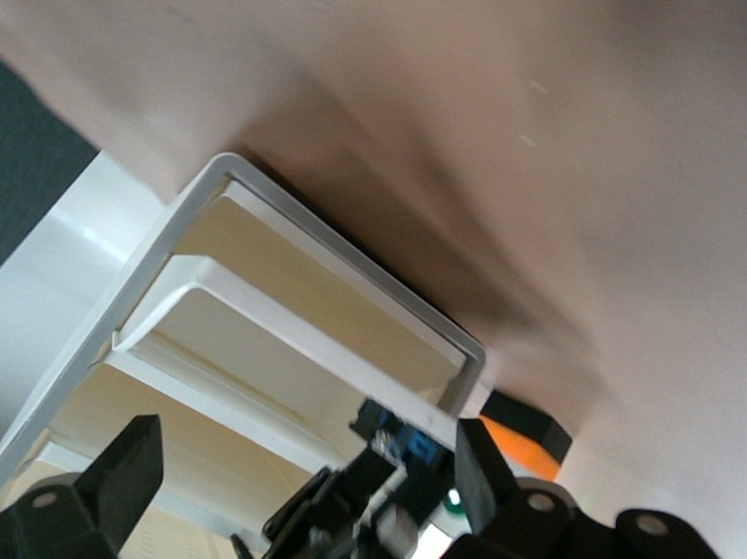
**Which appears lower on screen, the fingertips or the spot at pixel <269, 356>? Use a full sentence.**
The fingertips are lower in the picture.

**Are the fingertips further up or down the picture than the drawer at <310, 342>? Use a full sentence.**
In the picture, the fingertips appear further down.

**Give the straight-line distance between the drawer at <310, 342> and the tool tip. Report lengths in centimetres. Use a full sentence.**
The drawer at <310, 342> lies roughly 11.2 centimeters from the fingertips.

